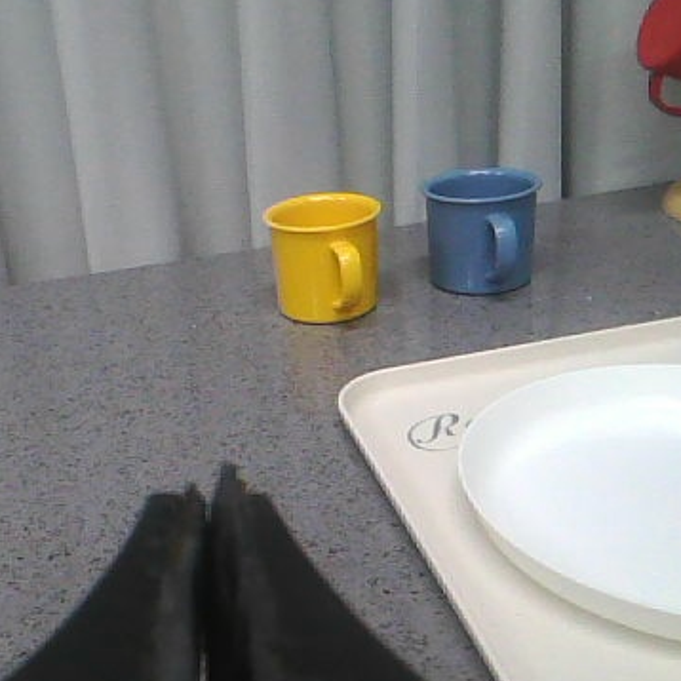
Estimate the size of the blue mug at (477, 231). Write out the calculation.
Actual size: about 6.7 cm
Opposite edges: (428, 231), (533, 231)
Size in the image = 533 - 428 = 105 px
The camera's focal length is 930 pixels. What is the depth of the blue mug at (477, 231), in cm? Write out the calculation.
Depth = focal length * actual size / size in the image = 930 * 6.7 / 105 = 59.3 cm
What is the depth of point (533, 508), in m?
0.41
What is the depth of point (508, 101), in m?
0.78
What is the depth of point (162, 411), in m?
0.53
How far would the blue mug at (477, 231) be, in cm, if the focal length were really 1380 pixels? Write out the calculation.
Depth = focal length * actual size / size in the image = 1380 * 6.7 / 105 = 88.1 cm
